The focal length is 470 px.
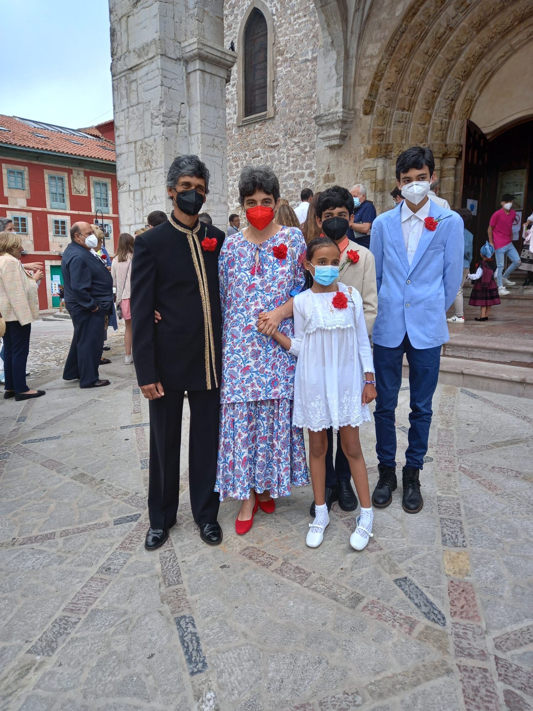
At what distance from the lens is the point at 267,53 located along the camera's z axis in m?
13.7

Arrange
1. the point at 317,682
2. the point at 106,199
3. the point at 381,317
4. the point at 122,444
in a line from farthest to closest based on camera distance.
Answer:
the point at 106,199
the point at 122,444
the point at 381,317
the point at 317,682

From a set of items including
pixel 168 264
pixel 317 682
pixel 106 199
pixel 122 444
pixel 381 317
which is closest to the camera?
pixel 317 682

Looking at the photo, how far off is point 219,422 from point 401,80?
913cm

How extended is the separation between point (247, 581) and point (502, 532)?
4.73ft

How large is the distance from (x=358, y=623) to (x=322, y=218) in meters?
2.00

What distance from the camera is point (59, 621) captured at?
2027mm

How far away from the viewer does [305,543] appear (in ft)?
8.45

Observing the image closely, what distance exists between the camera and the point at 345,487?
3.00 meters

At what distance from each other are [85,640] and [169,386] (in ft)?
3.87

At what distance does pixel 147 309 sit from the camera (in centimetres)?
238

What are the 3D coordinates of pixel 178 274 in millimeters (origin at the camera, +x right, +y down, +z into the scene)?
(-456, -420, 2418)

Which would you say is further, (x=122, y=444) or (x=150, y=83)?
(x=150, y=83)

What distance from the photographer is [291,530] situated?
272 cm

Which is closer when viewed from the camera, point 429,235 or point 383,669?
point 383,669

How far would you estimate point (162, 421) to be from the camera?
2555mm

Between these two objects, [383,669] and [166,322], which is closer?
[383,669]

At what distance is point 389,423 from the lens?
3010mm

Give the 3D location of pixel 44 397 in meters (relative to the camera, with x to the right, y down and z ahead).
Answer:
(-2.63, 0.50, 5.55)

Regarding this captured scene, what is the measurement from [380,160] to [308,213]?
747 centimetres

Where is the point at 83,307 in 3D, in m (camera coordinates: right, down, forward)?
(-2.32, -0.61, 5.92)

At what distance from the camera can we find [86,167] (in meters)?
26.3

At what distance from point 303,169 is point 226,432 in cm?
1196
